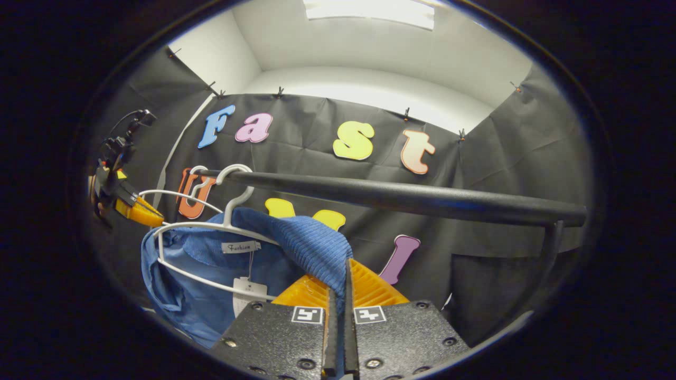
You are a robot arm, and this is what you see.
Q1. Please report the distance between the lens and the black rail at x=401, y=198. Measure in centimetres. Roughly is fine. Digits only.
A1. 9

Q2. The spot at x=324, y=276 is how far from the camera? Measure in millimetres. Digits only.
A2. 103

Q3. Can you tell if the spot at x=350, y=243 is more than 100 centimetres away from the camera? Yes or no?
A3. No

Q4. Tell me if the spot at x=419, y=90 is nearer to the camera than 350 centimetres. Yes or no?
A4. Yes

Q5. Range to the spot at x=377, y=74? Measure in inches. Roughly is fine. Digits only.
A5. 64

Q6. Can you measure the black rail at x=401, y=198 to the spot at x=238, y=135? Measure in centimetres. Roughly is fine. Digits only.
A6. 99

